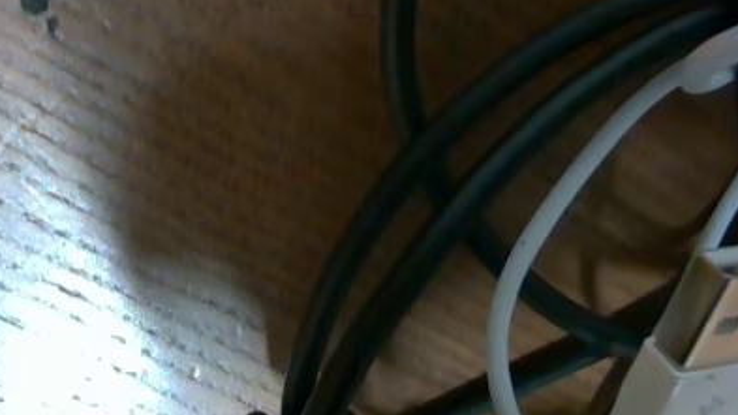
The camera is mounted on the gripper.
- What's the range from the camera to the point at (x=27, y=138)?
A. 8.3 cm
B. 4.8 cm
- A.
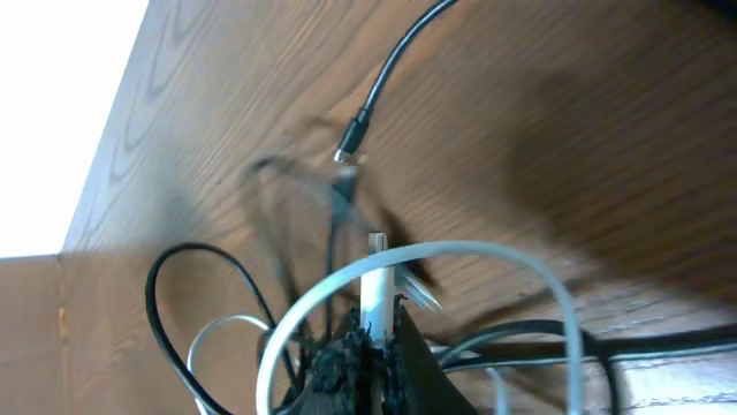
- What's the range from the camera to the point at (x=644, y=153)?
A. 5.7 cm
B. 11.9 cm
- B.
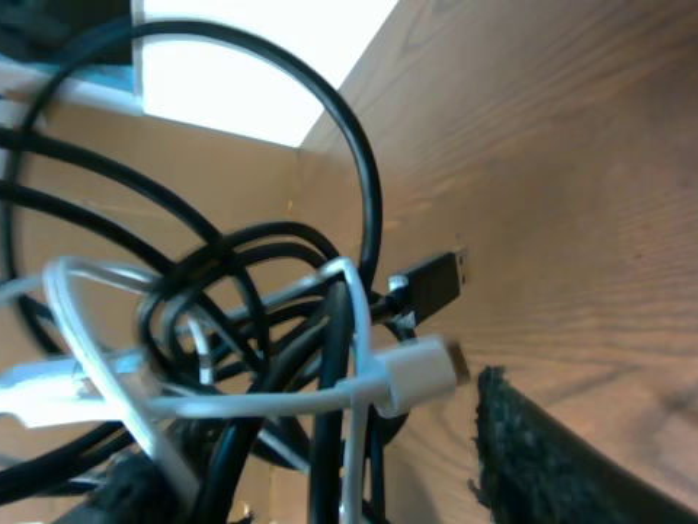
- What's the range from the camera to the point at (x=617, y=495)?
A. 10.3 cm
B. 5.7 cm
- B.
